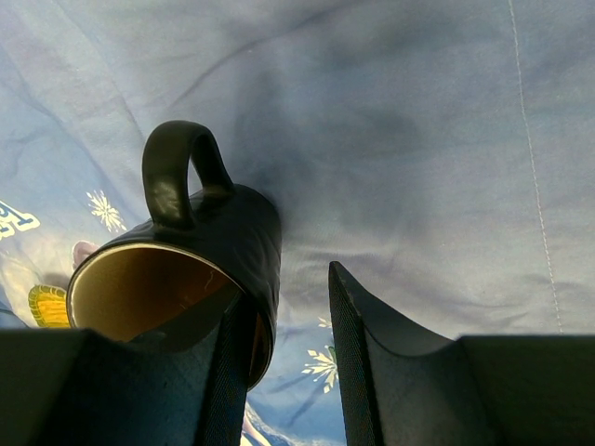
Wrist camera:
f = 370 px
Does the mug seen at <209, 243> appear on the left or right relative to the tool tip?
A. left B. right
A
